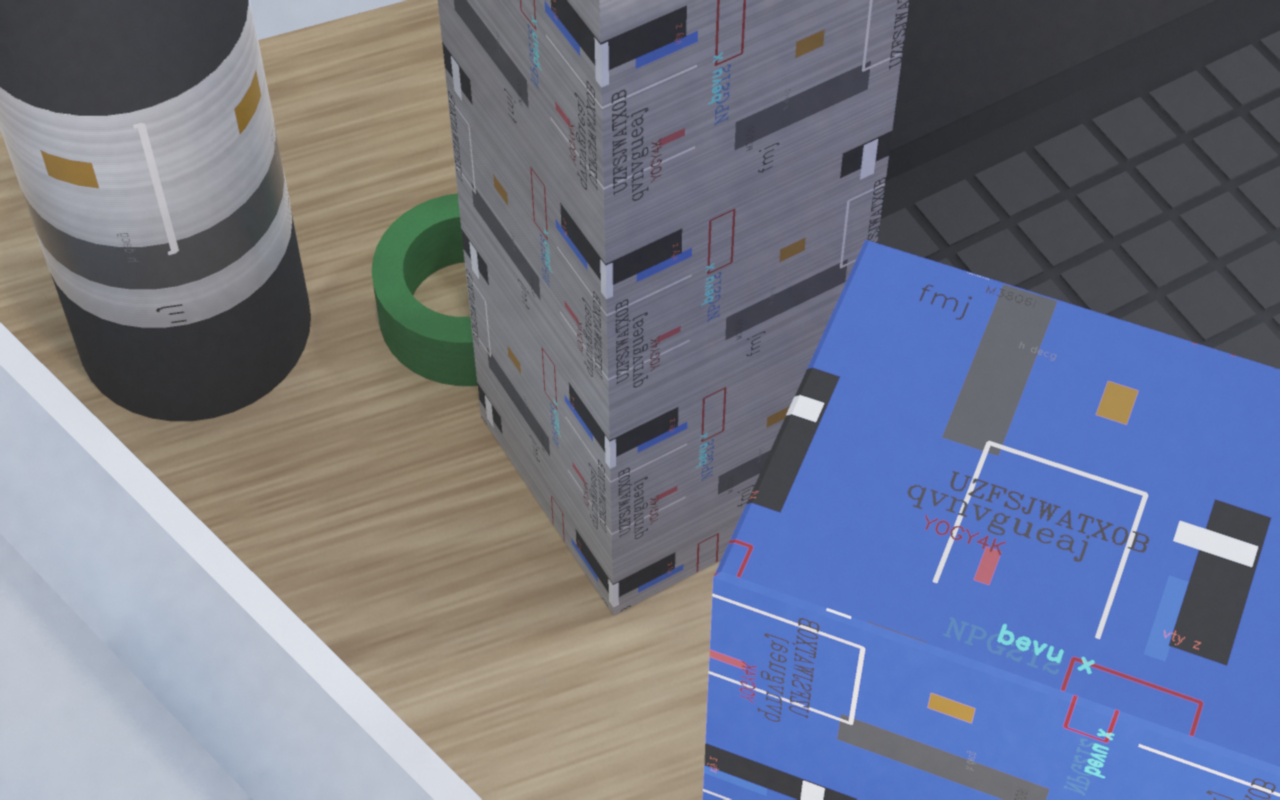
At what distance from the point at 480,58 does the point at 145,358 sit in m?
0.15

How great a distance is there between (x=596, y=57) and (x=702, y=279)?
3.07 inches

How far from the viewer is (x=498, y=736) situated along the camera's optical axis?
534 mm

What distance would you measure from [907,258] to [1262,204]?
0.980 feet

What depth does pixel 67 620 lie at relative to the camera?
54.8 cm

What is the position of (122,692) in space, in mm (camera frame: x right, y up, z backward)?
(-119, -67, -538)

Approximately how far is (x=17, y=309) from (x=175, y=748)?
0.14 metres

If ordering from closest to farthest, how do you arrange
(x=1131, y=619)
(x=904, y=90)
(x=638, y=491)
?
(x=1131, y=619), (x=638, y=491), (x=904, y=90)

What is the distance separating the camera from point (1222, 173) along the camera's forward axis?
0.61 m

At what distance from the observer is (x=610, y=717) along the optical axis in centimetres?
53.7

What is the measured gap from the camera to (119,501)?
44.0 centimetres

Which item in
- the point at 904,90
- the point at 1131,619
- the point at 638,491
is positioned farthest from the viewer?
the point at 904,90

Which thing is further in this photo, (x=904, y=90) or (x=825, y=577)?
(x=904, y=90)

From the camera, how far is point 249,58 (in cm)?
51.0

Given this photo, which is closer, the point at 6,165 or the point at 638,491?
the point at 638,491

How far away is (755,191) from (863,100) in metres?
0.03

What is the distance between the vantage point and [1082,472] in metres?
0.32

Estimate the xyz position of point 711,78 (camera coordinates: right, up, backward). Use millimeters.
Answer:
(13, 57, -414)

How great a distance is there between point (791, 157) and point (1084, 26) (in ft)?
0.66

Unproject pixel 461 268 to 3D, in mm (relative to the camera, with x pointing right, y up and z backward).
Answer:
(-47, 34, -611)

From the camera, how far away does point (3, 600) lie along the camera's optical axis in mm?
551

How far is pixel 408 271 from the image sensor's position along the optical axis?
1.956 ft
